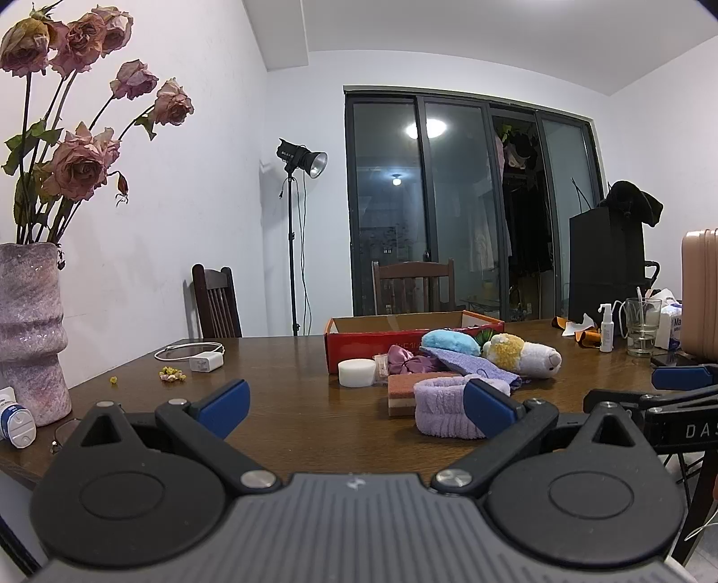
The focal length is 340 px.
From where this photo was taken, how far away is the surface at column 241, row 437? It's 0.328 m away.
From where this photo was taken, how far away is the surface at column 479, row 360? It's 0.440 m away.
From where this photo was taken, how far away is the surface at column 291, row 368? It's 0.605 m away.
From where this photo was taken, how far away is the surface at column 491, row 94? It's 2.205 m away.
From where this photo was taken, how far away is the surface at column 94, row 437? It's 0.066 m away.
From where this photo was taken, how far away is the surface at column 527, row 80? It's 2.199 m away.
Find the distance between the surface at column 291, row 368 and the surface at column 479, row 360. About 0.339 m apart.
Could you check if the surface at column 404, row 66 is closer to the camera than 1 m? (yes/no) no
